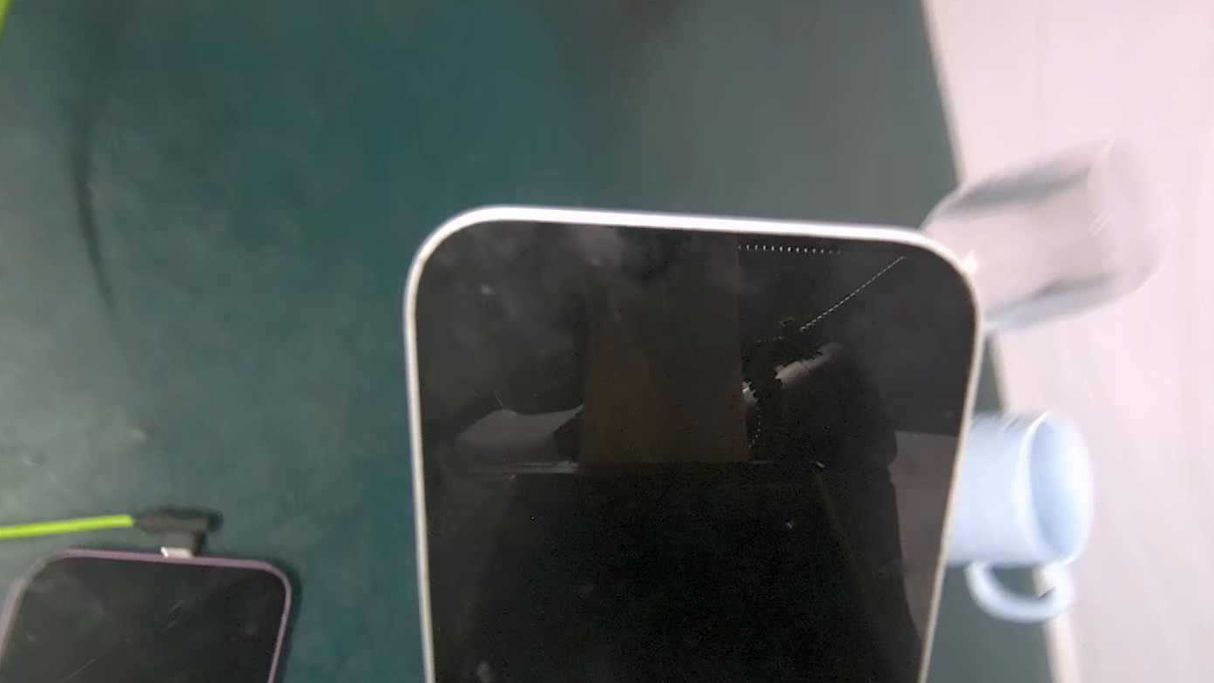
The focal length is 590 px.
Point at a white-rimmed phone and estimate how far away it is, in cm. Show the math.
Location: (691, 391)
Opposite edges: (422, 578), (939, 578)
Size in the image = 939 - 422 = 517 px
Real size ≈ 7.0 cm
Distance = focal length * real size / size in the image = 590 * 7.0 / 517 = 8.0 cm
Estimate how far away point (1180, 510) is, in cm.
45.5
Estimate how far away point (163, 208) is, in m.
0.218
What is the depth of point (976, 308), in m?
0.075
